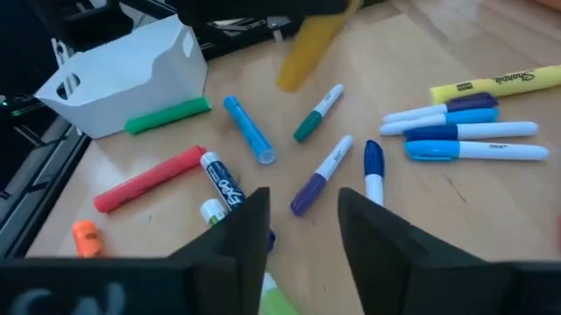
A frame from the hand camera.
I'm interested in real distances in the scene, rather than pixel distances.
**Please compute the straight-line distance between the point at column 306, row 239 and the point at column 415, row 80. A rough figure will do. Don't use digits.**
eight inches

**Checking: how far is the point at column 536, row 106 from my camera right now? A rough figure will do. Don't use digits.**
nine inches

**Camera-to-point at column 306, row 239 range? A rough figure will do. Don't use digits.**
eight inches

**How far is it from the point at column 536, row 106 over to the point at column 272, row 61? A rough figure will do. Don't use digits.**
twelve inches

**How much more remote from the camera is the point at column 272, row 61 than the point at column 475, row 140? A rough figure will do. Don't use digits.**
seven inches

